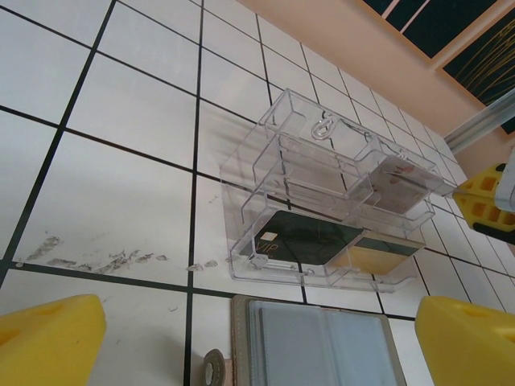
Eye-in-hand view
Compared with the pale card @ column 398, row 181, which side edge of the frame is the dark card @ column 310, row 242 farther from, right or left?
right
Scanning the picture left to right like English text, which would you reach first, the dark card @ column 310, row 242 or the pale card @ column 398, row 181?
the dark card
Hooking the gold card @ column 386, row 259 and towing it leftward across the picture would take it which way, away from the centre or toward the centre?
toward the centre
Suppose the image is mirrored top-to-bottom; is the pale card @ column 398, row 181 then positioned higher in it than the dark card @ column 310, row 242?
no
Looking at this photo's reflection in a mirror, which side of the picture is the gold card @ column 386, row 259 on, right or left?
left
